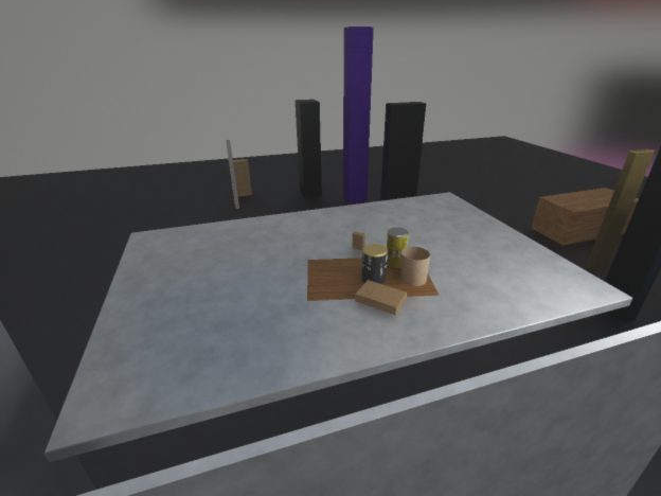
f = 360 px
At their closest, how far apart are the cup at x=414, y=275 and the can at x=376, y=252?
4.5 cm
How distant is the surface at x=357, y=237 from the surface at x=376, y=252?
23.1 cm
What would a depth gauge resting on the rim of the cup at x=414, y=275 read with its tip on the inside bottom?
8.3 cm
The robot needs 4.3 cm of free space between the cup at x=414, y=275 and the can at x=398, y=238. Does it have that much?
nope
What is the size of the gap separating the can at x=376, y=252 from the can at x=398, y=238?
5.3 cm
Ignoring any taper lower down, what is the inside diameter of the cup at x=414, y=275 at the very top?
8.1 cm
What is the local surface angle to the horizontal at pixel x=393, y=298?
1°
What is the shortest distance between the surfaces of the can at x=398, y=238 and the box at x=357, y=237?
10.6 cm
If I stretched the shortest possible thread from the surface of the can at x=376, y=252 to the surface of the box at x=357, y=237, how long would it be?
15.1 cm
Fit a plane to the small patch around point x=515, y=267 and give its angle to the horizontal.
0°
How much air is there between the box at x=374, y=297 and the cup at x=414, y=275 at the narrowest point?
7.1 cm
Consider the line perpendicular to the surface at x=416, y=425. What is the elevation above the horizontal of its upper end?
0°
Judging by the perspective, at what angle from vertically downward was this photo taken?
61°
